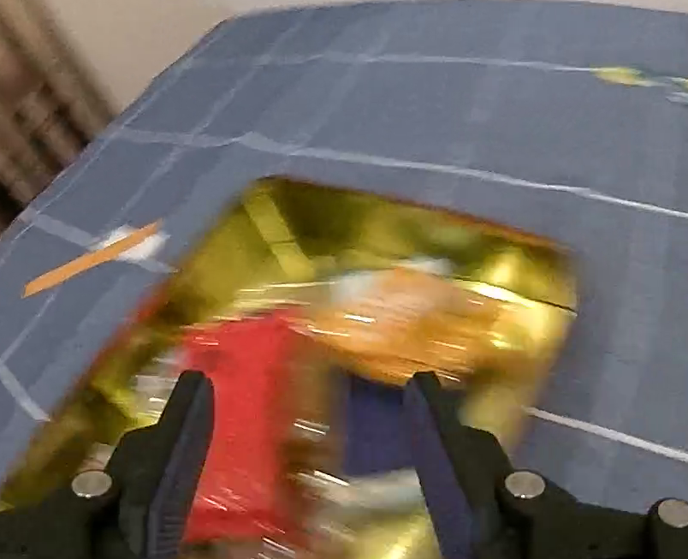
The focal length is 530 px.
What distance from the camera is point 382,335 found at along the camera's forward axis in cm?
19.8

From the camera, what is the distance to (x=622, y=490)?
0.172 metres

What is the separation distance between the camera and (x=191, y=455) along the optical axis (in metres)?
0.091

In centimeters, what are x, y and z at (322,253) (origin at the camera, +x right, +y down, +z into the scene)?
(-1.2, -1.4, 29.6)

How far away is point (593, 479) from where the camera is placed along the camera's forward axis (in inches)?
7.04

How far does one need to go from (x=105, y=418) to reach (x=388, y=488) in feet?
0.482

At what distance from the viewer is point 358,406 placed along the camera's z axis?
0.217m

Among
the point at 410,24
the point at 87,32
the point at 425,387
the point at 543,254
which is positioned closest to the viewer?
the point at 425,387

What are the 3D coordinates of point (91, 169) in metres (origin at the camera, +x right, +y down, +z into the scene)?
(-0.251, -0.107, 0.473)

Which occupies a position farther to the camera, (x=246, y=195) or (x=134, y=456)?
(x=246, y=195)

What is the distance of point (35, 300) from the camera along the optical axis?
1.209 ft

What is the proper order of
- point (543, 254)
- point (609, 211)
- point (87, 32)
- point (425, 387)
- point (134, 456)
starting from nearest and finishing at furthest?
point (134, 456), point (425, 387), point (543, 254), point (609, 211), point (87, 32)

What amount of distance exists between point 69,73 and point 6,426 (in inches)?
34.65

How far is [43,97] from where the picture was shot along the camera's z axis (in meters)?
0.889

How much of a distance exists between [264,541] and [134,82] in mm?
914

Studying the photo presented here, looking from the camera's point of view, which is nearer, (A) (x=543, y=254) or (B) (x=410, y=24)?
(A) (x=543, y=254)

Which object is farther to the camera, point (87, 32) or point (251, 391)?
point (87, 32)

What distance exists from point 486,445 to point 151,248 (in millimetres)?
310

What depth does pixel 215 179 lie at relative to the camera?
37.7 cm

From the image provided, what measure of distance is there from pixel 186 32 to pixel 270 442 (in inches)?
27.12

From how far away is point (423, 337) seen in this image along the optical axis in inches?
7.77

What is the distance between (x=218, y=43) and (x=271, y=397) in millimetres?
499

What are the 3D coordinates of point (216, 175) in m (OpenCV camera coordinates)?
(-0.095, -0.078, 0.381)
